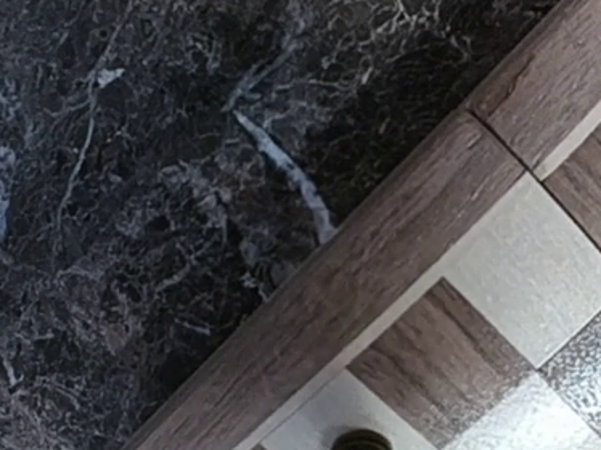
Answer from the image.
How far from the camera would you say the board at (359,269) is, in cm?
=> The camera is 11.4 cm from the board at (359,269).
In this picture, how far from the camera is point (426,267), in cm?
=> Point (426,267) sits about 11.1 cm away.
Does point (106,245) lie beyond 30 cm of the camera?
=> No
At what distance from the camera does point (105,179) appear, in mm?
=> Looks like 152 mm.
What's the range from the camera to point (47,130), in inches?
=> 6.0 in or so.
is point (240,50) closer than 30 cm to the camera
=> Yes
